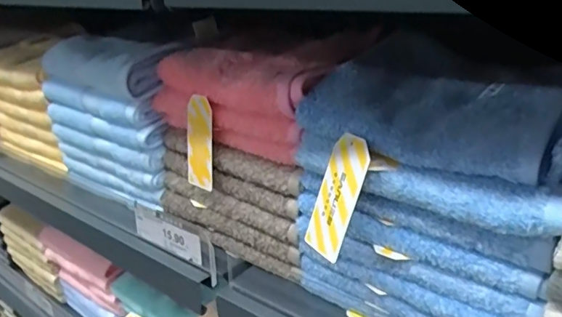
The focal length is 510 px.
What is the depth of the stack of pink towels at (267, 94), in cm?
48.7
